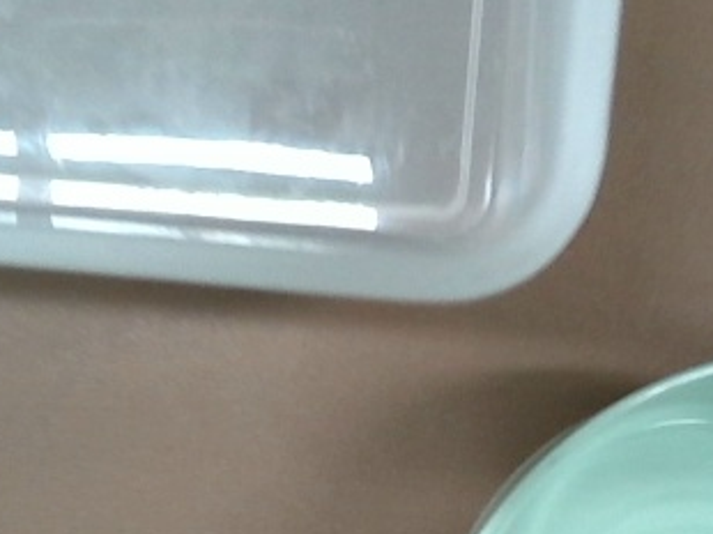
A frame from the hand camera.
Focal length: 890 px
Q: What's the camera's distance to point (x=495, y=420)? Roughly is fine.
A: 179 millimetres.
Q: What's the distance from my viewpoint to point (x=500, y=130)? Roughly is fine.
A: 181 millimetres.
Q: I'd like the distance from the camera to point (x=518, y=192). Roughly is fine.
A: 180 millimetres.
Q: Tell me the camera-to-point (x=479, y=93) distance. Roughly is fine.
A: 181 millimetres.
